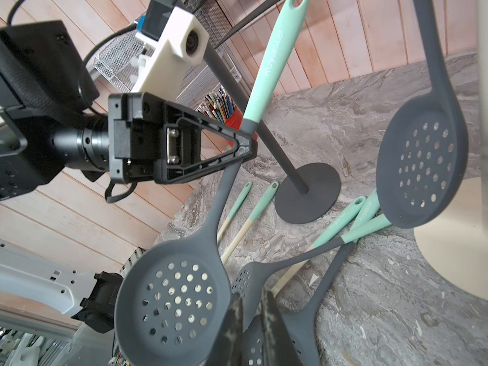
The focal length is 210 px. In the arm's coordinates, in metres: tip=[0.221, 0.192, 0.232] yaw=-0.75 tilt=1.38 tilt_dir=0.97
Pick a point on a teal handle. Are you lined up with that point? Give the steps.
Teal handle: at (289, 22)
Where the gripper would land if it went straight down: (255, 304)
Error right in the picture ≈ 0.070 m
Error up in the picture ≈ 0.157 m
Picture right, in the arm's axes = (cos(yaw), sin(yaw)) = (cos(-0.75), sin(-0.75)) = (0.732, -0.682)
Picture up, in the arm's axes = (-sin(yaw), cos(yaw)) = (0.682, 0.732)
Move = error right × picture right + error up × picture up = 0.070 × (0.732, -0.682) + 0.157 × (0.682, 0.732) = (0.158, 0.067) m
Goal = tip + move = (0.221, 0.192) + (0.158, 0.067) = (0.379, 0.259) m
Length of the move = √(0.158² + 0.067²) = 0.172 m
Lined up (within 0.02 m)? 0.172 ≥ 0.02, so no
